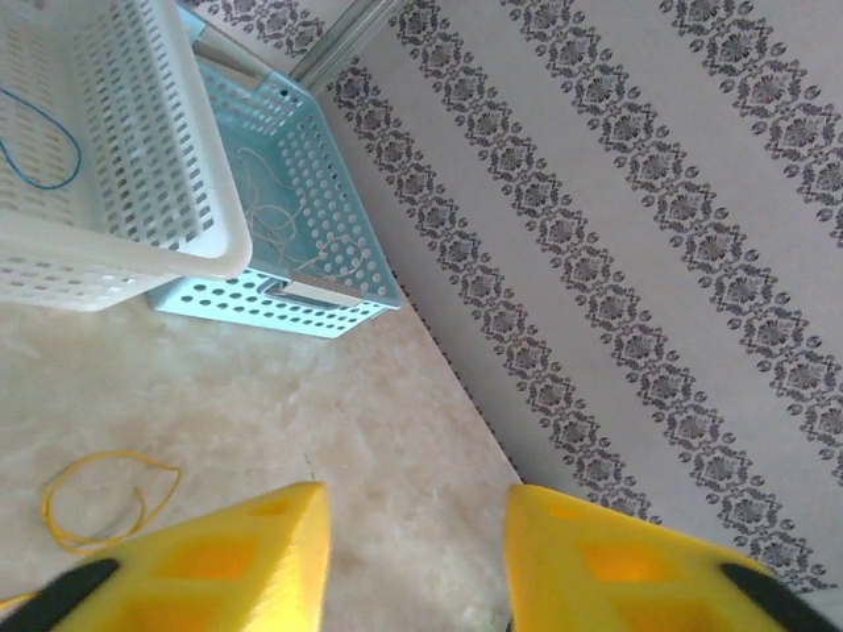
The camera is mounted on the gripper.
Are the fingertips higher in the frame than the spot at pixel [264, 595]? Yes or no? yes
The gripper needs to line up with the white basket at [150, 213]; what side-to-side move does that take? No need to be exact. left 17 centimeters
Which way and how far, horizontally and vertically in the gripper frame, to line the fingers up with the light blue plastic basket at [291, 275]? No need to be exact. left 9 centimeters and down 6 centimeters
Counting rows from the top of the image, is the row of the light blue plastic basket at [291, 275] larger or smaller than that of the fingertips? smaller
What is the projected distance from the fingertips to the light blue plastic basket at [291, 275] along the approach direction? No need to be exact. 27 centimeters
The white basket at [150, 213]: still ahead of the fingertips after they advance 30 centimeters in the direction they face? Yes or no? no
